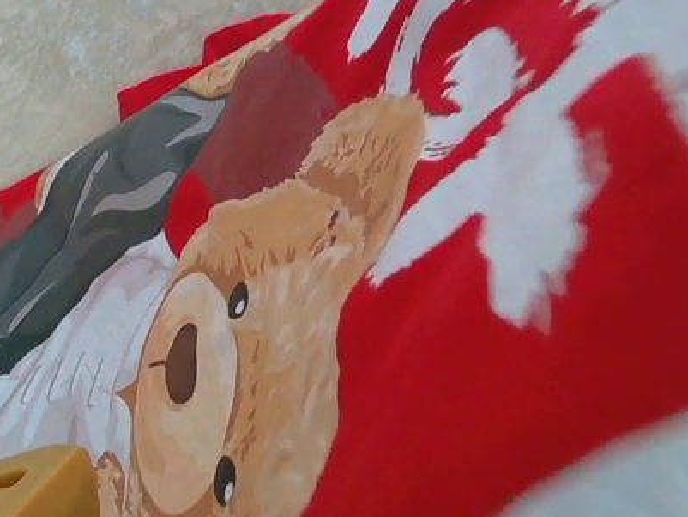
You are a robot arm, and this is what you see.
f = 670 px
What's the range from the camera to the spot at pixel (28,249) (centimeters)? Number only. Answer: 22.2
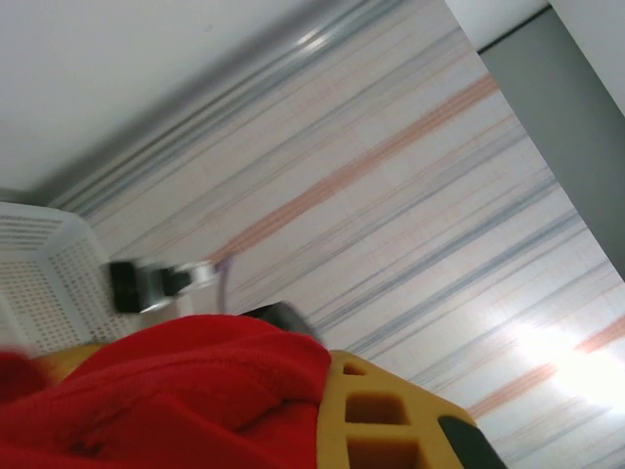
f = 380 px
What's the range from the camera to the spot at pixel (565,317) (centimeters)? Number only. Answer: 72.3
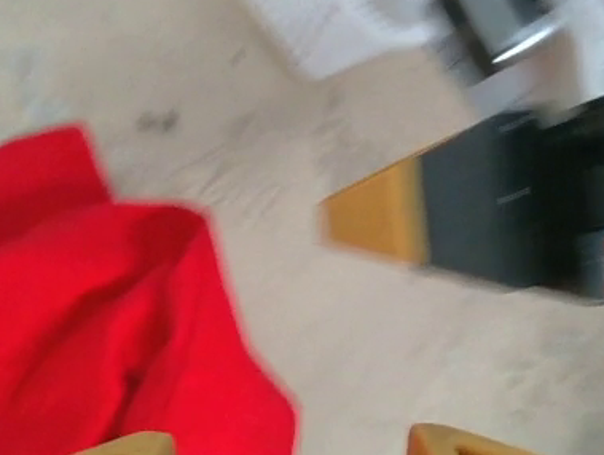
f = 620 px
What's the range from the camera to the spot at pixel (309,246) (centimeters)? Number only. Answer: 43.8
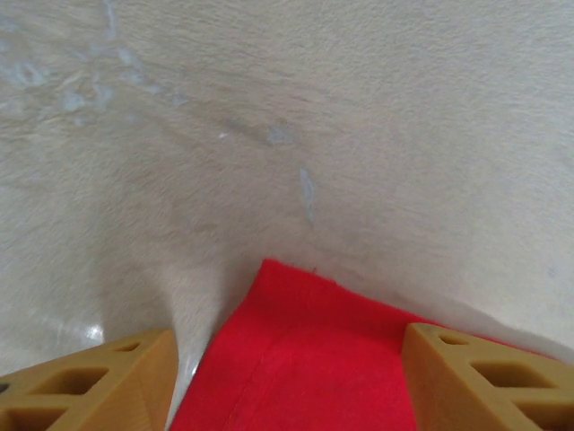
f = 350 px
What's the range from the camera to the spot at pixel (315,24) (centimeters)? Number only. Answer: 7.9
